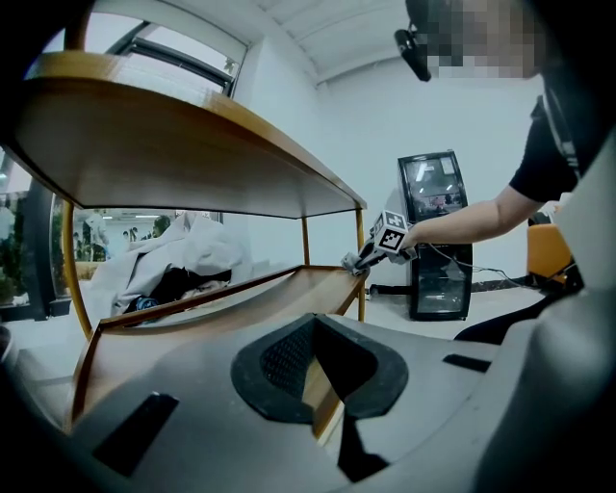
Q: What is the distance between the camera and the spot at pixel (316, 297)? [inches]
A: Approximately 12.7in.
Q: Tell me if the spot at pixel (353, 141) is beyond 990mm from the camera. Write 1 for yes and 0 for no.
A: 1
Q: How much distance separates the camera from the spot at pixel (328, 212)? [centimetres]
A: Approximately 51.4cm.
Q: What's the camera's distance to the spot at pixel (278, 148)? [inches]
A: Approximately 4.3in.
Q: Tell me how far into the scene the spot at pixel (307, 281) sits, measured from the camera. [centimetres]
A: Approximately 45.0cm.
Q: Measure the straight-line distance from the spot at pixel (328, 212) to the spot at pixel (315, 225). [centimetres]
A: Approximately 85.3cm.
